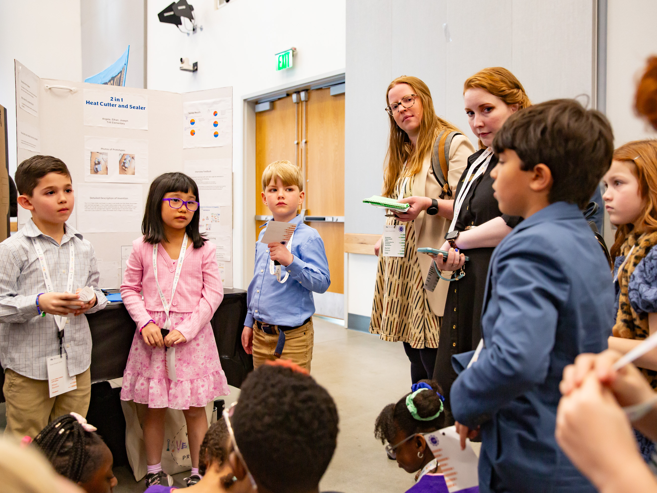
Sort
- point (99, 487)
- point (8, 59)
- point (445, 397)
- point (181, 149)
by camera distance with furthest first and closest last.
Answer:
1. point (8, 59)
2. point (181, 149)
3. point (445, 397)
4. point (99, 487)

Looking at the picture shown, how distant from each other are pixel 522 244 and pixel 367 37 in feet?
13.8

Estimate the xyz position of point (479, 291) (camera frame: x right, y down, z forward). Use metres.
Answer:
(0.50, 0.15, 1.56)

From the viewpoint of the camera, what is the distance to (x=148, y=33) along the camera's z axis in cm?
789

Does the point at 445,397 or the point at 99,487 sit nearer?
the point at 99,487

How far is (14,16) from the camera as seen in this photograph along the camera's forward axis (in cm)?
790

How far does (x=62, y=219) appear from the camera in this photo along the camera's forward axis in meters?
1.91

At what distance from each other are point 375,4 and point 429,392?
13.0ft

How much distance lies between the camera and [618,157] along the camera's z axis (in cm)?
152

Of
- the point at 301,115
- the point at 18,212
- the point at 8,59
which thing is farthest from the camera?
the point at 8,59

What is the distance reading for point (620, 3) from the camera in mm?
2701

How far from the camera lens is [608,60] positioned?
2.76 metres

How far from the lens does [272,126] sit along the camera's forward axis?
6.10 meters

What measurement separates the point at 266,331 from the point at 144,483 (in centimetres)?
84

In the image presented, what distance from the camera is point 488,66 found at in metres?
3.45

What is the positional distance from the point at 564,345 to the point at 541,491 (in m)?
0.27

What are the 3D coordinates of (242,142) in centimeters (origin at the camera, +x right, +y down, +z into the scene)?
(-115, -139, 633)

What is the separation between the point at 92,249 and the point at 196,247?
0.44 metres

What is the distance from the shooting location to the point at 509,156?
96 centimetres

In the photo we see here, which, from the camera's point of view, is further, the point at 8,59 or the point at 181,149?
the point at 8,59

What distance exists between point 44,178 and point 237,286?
16.2 feet

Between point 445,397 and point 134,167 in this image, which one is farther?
point 134,167

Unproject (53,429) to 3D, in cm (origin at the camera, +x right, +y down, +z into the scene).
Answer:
(-75, 50, 131)
